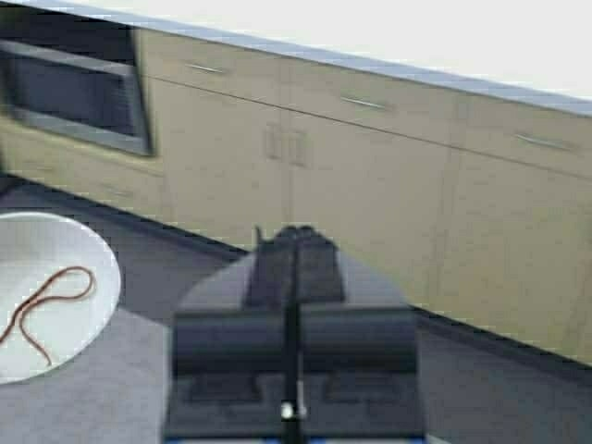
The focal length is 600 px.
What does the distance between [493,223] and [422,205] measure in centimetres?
17.6

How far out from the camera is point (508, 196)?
1366mm

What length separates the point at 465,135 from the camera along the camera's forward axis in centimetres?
132.9

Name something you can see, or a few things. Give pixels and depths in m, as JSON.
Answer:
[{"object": "pan", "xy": [46, 293], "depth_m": 0.499}, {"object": "floor", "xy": [499, 399], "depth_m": 1.491}, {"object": "appliance", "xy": [79, 96], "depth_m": 1.807}]

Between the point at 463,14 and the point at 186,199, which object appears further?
the point at 186,199

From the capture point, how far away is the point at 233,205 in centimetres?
175.4

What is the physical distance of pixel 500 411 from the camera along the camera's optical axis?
57.67 inches

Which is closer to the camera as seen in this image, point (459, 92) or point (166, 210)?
point (459, 92)

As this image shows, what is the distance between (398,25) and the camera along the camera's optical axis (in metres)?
1.347

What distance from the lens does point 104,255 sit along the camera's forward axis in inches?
20.31

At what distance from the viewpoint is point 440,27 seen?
4.327ft

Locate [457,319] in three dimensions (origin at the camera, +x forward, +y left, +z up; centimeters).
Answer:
(163.1, -37.1, -30.8)

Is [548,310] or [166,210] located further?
[166,210]

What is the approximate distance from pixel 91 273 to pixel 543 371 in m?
1.365

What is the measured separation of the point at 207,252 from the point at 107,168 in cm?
42.0

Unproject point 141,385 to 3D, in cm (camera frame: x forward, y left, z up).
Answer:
(150.5, 45.8, -45.2)

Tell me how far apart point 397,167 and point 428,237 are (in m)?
0.208

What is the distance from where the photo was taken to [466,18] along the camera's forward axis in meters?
1.307
